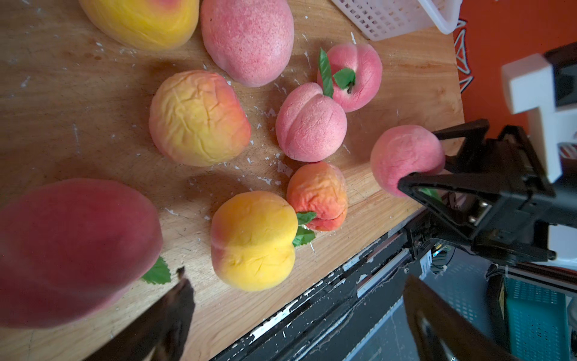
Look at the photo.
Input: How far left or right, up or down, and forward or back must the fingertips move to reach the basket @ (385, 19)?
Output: 125 mm right, 139 mm up, 266 mm forward
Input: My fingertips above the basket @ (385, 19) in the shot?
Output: no
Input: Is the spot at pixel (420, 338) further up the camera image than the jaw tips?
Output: no
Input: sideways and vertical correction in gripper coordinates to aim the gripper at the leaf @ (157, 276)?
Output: 100 mm left, 43 mm down
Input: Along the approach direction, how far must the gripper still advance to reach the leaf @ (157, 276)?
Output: about 40 mm
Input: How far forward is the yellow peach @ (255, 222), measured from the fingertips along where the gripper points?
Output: about 58 mm
